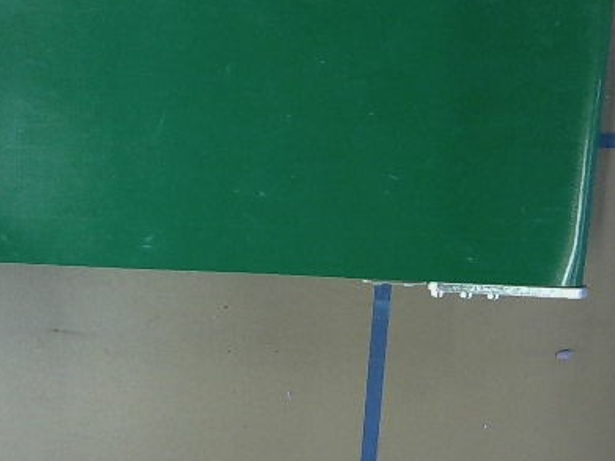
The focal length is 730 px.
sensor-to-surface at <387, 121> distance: 35 centimetres
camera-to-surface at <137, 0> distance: 33 centimetres
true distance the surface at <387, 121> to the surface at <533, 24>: 8 centimetres
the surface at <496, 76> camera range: 35 centimetres
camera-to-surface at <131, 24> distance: 33 centimetres
